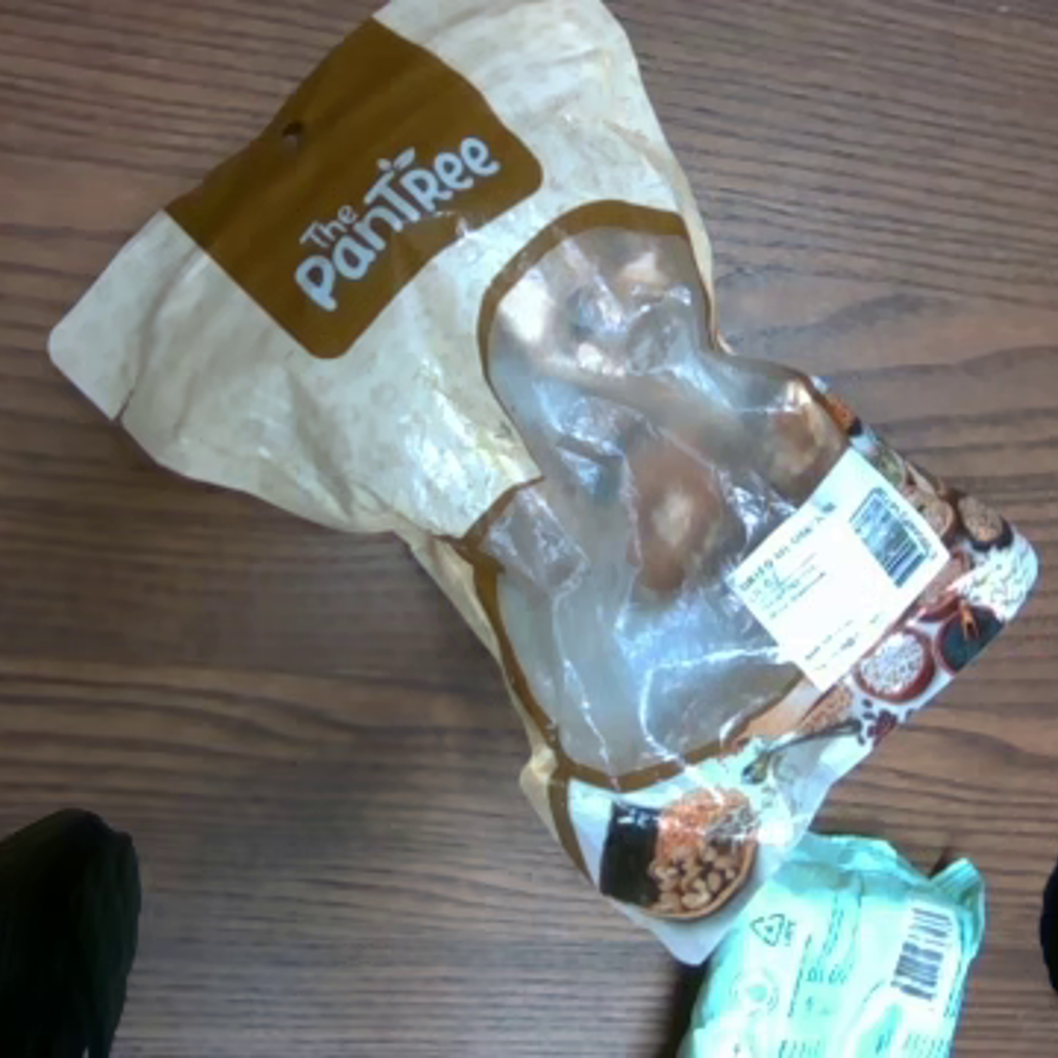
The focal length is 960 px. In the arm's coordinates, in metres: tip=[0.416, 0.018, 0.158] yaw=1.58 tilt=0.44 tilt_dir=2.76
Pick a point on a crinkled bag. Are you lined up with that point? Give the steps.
Crinkled bag: pixel (377, 268)
Where the gripper would land: (477, 643)
Error right in the image: about -0.022 m
Error up in the image: about 0.082 m
Image right, in the arm's axes = (cos(yaw), sin(yaw)) = (cos(1.58), sin(1.58)) = (-0.009, 1.000)
Image up, in the arm's axes = (-sin(yaw), cos(yaw)) = (-1.000, -0.009)
Move = error right * image right + error up * image up = -0.022 * (-0.009, 1.000) + 0.082 * (-1.000, -0.009) = (-0.082, -0.023) m
Goal = tip + move = (0.416, 0.018) + (-0.082, -0.023) = (0.334, -0.005) m
Distance to move = sqrt((-0.082)^2 + (-0.023)^2) = 0.085 m
Lined up (within 0.02 m)? 0.085 >= 0.02, so no
